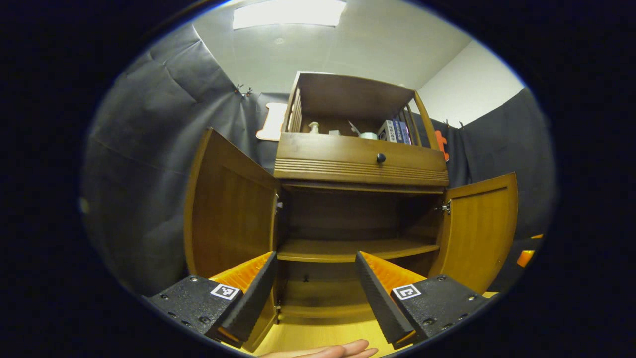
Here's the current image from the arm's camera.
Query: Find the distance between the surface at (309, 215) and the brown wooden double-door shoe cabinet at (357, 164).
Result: around 40.4 centimeters
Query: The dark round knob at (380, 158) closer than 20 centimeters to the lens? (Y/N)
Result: N
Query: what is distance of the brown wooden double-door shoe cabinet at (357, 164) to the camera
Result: around 40.4 centimeters
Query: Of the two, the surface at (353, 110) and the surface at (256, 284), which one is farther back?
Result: the surface at (353, 110)
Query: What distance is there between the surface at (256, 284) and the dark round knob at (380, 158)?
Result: around 40.6 centimeters
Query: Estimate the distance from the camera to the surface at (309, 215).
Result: around 70.8 centimeters
